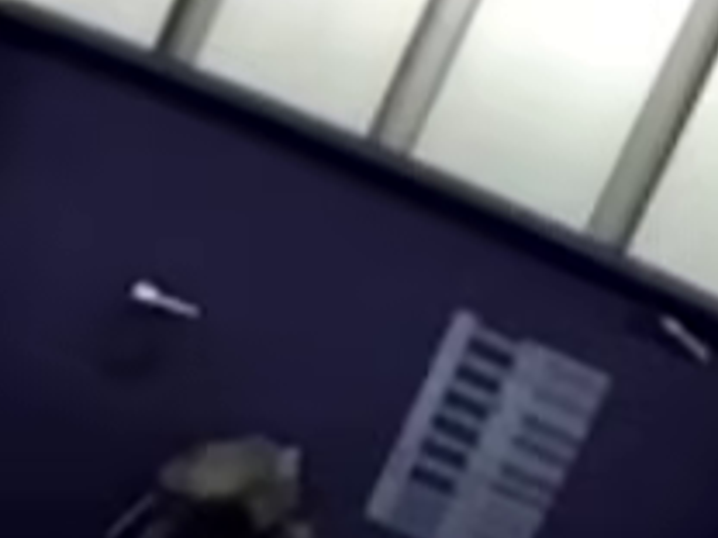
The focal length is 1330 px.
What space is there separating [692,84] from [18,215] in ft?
0.482

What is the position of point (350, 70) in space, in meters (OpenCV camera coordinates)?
(-0.002, -0.042, 0.276)

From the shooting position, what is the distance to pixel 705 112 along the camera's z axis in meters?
0.270

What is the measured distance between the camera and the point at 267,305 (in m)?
0.280

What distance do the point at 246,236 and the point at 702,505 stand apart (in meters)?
0.113

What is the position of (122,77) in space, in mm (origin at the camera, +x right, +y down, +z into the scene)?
(-50, -41, 275)

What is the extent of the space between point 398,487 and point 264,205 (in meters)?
0.067

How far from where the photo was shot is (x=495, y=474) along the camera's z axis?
28.0 centimetres

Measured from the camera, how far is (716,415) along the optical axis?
27.3 cm

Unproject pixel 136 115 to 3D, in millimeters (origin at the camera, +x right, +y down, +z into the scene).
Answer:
(-47, -33, 277)

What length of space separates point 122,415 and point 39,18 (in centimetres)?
8.9

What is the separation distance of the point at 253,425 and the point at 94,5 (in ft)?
0.322

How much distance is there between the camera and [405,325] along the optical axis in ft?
0.911

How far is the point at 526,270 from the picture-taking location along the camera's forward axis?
0.273 meters

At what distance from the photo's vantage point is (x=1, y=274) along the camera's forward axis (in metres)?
0.286

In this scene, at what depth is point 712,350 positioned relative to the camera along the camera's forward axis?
27.0 centimetres

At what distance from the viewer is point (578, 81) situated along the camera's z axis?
272mm

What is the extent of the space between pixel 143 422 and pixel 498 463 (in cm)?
7.8
